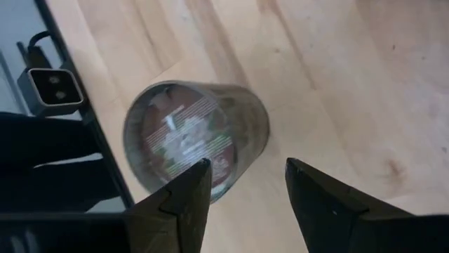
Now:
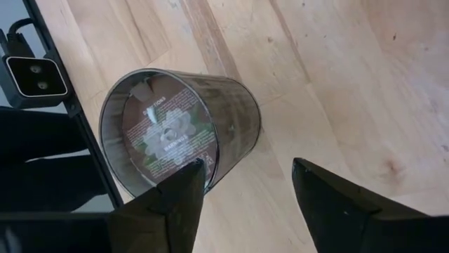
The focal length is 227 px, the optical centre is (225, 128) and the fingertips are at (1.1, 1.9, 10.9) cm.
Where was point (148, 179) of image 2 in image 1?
[166, 181]
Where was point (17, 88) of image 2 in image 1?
[39, 98]
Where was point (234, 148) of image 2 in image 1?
[247, 152]
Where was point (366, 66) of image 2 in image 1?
[368, 74]
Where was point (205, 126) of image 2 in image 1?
[221, 132]
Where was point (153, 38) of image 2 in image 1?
[166, 49]
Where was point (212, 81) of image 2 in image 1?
[227, 91]
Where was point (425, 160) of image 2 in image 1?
[425, 161]
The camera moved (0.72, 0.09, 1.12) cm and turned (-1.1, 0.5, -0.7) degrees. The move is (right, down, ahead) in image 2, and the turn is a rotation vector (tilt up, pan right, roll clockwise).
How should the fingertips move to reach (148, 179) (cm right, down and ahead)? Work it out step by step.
Match in image 1: (166, 181)
Lens distortion: small
Corrected for the turn = (166, 181) rotated by (1.1, -0.5, 0.7) degrees = (164, 176)
Parallax in x = 164 - 148 = 16 px
Pixels from centre = 164 - 225 = -61 px
Depth = (focal length * move right - pixels from centre * move ahead) / parallax = (227 * 0.72 - (-61) * 1.12) / 16 = (163.44 - (-68.32)) / 16 = 231.76 / 16 = 14.5 cm
Right of the camera = (x - centre x) * depth / focal length = (148 - 225) * 14.5 / 227 = -4.9 cm
Down from the camera = (y - centre y) * depth / focal length = (179 - 128) * 14.5 / 227 = 3.3 cm
From the fingertips = (right, down, depth) - fingertips = (-4.9, 3.3, 14.5) - (1.1, 1.9, 10.9) = (-6.0, 1.4, 3.6) cm
Between the fingers? no
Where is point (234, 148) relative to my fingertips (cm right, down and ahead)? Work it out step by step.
Match in image 1: (247, 152)
Lens distortion: small
Corrected for the turn = (247, 152) rotated by (1.1, -0.5, 0.7) degrees = (245, 148)
Parallax in x = 245 - 234 = 11 px
Pixels from centre = 245 - 225 = 20 px
Depth = (focal length * move right - pixels from centre * move ahead) / parallax = (227 * 0.72 - 20 * 1.12) / 11 = (163.44 - 22.4) / 11 = 141.04 / 11 = 12.8 cm
Right of the camera = (x - centre x) * depth / focal length = (234 - 225) * 12.8 / 227 = 0.5 cm
Down from the camera = (y - centre y) * depth / focal length = (148 - 128) * 12.8 / 227 = 1.1 cm
From the fingertips = (right, down, depth) - fingertips = (0.5, 1.1, 12.8) - (1.1, 1.9, 10.9) = (-0.6, -0.8, 1.9) cm
Between the fingers? no
